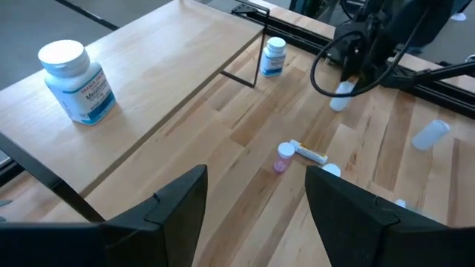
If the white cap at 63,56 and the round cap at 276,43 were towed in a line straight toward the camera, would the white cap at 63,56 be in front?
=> yes
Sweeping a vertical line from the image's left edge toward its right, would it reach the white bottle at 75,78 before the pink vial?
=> yes
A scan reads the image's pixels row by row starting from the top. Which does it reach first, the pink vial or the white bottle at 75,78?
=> the white bottle
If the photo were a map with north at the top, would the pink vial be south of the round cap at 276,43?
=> yes
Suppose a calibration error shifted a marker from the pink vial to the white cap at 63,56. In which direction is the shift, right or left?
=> left
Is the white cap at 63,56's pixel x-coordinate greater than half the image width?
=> no
